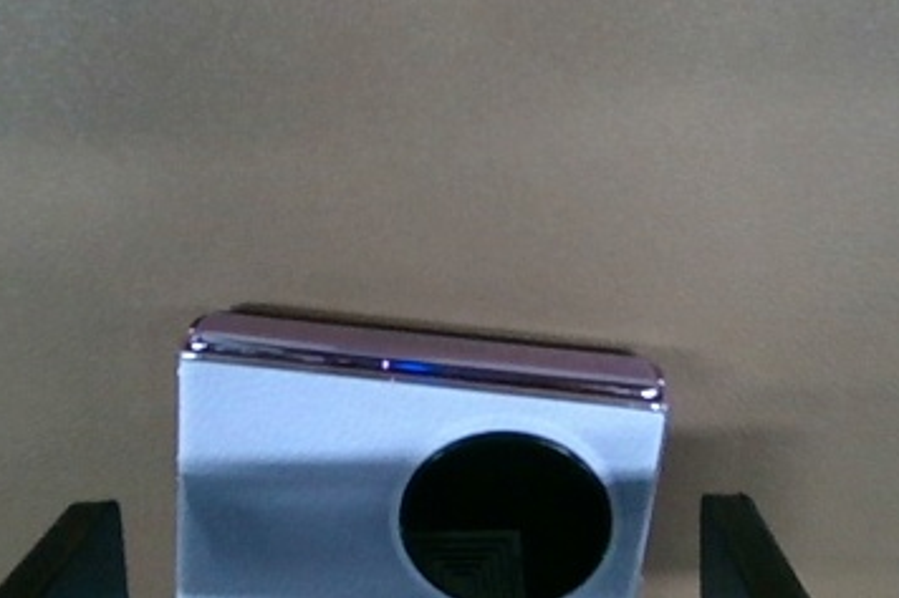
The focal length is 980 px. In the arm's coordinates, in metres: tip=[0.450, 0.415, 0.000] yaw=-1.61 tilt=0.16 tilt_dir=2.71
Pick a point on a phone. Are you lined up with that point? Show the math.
Phone: pixel (410, 541)
Spot straight below the gripper: (413, 515)
Offset right in the image ≈ 0.002 m
Offset up in the image ≈ 0.009 m, after correcting for the viewing angle (in raw pixels, the point is below the landing spot)
Image right, in the arm's axes = (cos(yaw), sin(yaw)) = (cos(-1.61), sin(-1.61)) = (-0.039, -0.999)
Image up, in the arm's axes = (-sin(yaw), cos(yaw)) = (0.999, -0.039)
Move = offset right × image right + offset up × image up = 0.002 × (-0.039, -0.999) + 0.009 × (0.999, -0.039) = (0.009, -0.002) m
Target = tip + move = (0.450, 0.415) + (0.009, -0.002) = (0.459, 0.413) m
Distance to move = √(0.009² + (-0.002)²) = 0.009 m
Lined up (within 0.02 m)? 0.009 < 0.02, so yes
